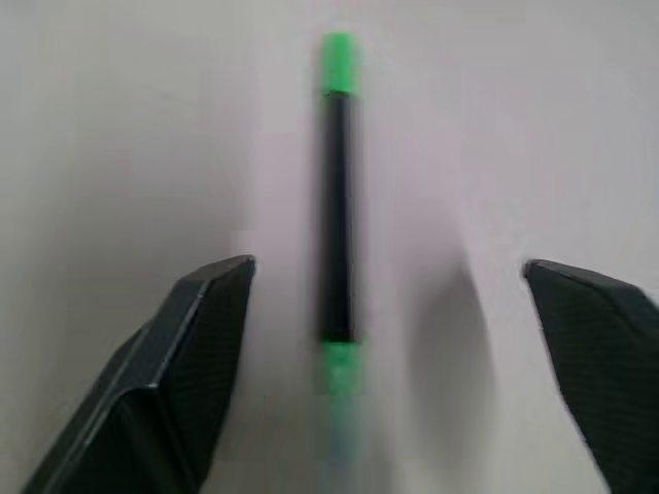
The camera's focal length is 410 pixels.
open gripper how much for the bright green cap at [340, 57], in inches? Leave out the unit.
0.5
What's the range from the camera to the bright green cap at [340, 57], in inches? Leave out the unit.
5.6
